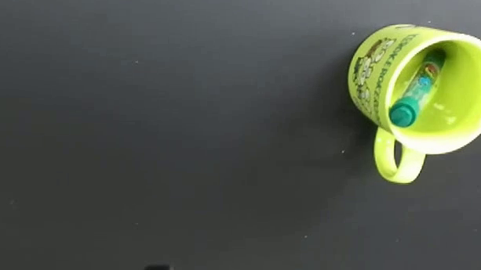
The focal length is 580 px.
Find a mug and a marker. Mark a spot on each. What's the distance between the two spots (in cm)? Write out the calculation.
Mug: pixel (376, 75), depth ≈ 42.8 cm
Marker: pixel (424, 84), depth ≈ 42.2 cm
Gap across the image ≈ 3.4 cm
Depth gap = 42.8 - 42.2 = 0.6 cm
Straight-line distance = √(gap across the image² + depth gap²) = √(3.4² + 0.6²) = 3.5 cm
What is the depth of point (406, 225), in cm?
56.0
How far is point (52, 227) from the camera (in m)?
0.52
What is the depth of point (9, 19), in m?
0.45
